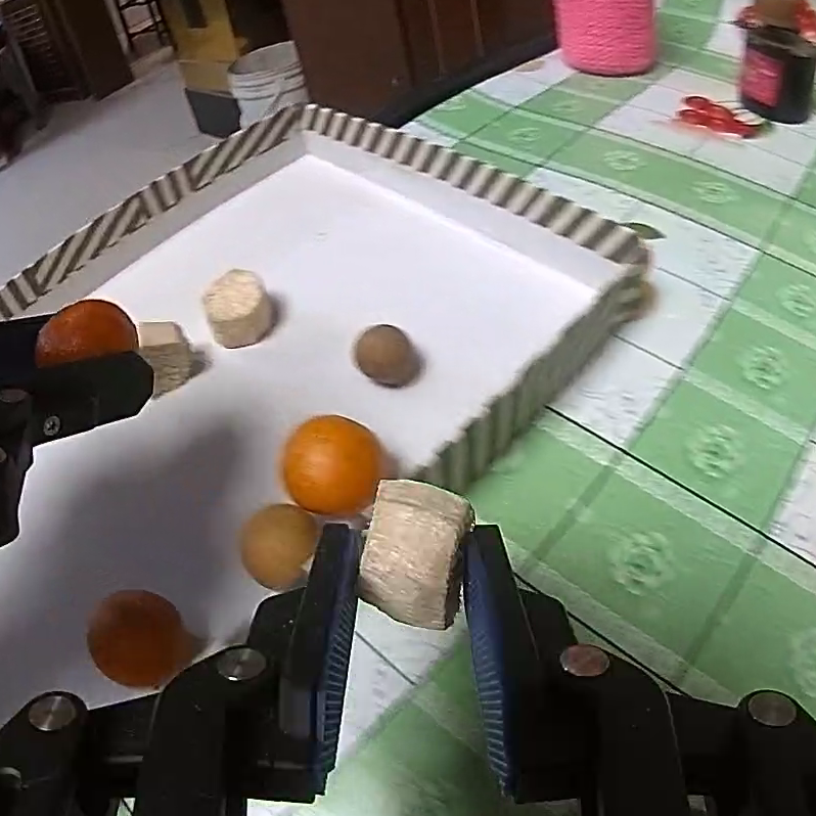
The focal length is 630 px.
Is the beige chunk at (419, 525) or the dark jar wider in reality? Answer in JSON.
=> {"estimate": "dark jar"}
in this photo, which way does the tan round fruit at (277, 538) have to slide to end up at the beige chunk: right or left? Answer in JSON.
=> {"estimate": "right"}
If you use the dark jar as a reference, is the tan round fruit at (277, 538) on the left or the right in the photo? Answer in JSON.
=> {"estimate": "left"}
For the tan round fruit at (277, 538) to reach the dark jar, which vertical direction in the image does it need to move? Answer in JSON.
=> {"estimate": "up"}
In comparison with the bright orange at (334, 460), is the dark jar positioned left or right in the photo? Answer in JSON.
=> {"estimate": "right"}
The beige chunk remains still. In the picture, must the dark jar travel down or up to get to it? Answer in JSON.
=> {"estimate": "down"}
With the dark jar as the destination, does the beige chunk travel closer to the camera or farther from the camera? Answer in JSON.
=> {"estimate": "farther"}
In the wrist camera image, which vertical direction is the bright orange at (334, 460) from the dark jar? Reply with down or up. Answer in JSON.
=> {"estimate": "down"}
